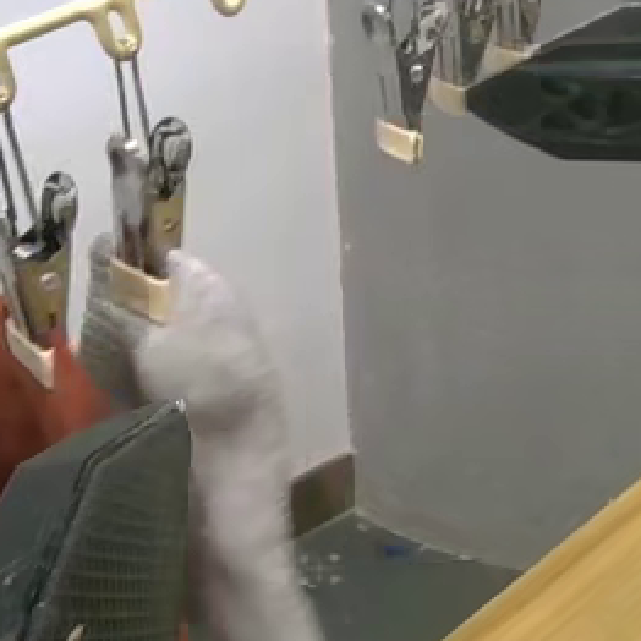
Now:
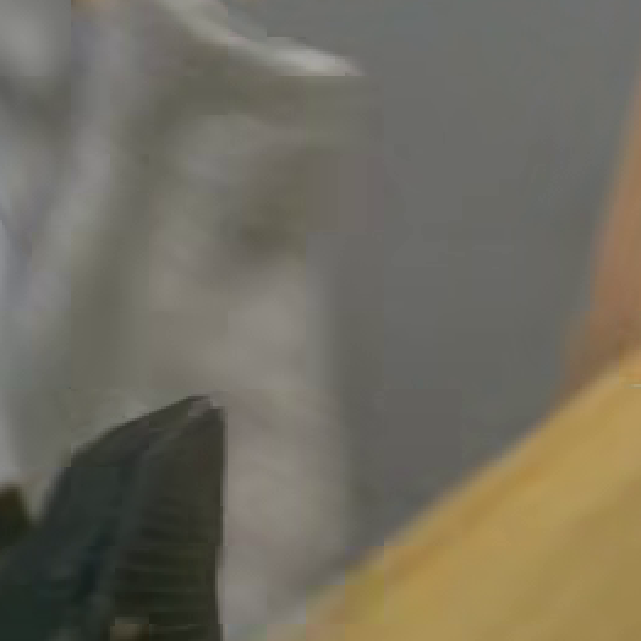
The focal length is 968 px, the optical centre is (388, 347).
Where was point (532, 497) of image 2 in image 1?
out of view
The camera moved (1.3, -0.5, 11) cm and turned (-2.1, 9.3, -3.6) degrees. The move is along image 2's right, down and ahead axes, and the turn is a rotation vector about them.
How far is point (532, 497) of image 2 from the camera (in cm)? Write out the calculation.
In image 1: out of view, so can't triangulate
Estimated depth ≈ 39.3 cm
